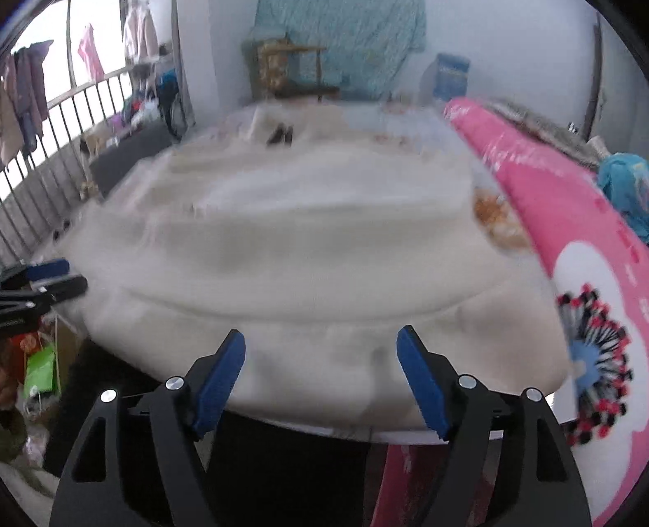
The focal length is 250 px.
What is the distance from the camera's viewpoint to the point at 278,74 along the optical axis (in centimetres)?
150.9

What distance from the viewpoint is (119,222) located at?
0.21 meters

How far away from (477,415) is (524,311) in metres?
0.12

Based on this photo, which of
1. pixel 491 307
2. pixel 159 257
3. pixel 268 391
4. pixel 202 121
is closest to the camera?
pixel 268 391

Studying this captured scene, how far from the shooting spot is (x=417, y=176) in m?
0.24

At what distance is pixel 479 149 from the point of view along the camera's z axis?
0.38m

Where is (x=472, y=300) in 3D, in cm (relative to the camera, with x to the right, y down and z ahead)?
(9.5, 2.3, 14.3)

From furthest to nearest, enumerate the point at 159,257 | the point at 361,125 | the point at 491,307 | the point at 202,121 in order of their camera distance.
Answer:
the point at 202,121 > the point at 361,125 > the point at 159,257 > the point at 491,307

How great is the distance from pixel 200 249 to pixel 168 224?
45 mm

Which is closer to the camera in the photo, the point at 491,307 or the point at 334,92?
the point at 491,307

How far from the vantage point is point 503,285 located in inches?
5.92

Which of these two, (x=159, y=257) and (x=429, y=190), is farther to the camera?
(x=429, y=190)

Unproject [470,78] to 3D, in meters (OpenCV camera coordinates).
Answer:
(1.082, -1.375, 1.263)

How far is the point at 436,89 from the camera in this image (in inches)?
54.25

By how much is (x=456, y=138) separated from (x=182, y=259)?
476 mm

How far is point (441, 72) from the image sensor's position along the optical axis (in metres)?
1.25

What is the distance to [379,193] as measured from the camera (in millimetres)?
214

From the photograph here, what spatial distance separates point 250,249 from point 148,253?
0.10 m

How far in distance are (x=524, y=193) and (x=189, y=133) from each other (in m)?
2.12

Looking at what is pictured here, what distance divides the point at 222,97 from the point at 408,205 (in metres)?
1.85

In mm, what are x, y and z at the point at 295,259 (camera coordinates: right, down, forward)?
(-20, -3, 177)

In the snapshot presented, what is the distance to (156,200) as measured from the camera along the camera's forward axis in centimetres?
24.1

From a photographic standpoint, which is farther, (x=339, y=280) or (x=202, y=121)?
(x=202, y=121)
